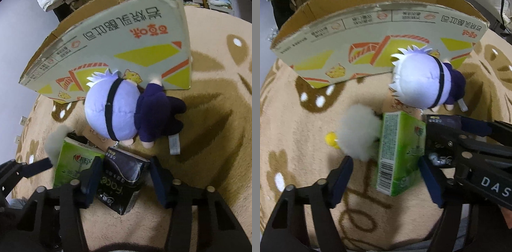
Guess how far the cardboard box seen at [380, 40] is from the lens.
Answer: 3.8 inches
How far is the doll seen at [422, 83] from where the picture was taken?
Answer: 4.3 inches
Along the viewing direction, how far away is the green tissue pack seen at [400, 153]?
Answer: 3.7 inches
